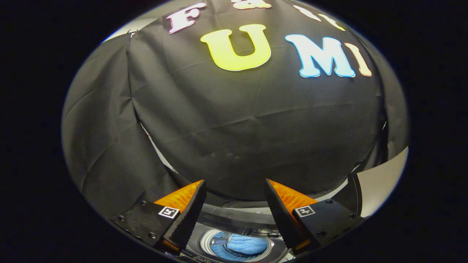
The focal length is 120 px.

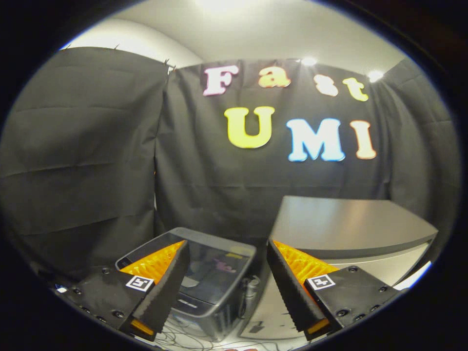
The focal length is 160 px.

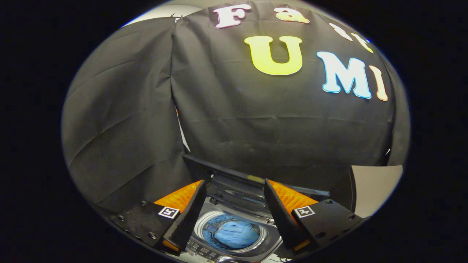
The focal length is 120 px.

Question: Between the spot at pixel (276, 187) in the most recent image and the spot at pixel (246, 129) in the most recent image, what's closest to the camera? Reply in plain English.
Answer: Going with the spot at pixel (276, 187) in the most recent image.

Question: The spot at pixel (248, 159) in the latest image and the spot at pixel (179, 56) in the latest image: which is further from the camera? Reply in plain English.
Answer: Looks like the spot at pixel (248, 159) in the latest image.

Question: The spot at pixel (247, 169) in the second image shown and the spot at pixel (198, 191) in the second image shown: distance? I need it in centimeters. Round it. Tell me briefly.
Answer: 36 cm

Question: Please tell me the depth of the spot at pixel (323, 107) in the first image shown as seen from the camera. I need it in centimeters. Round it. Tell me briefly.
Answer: 50 cm.

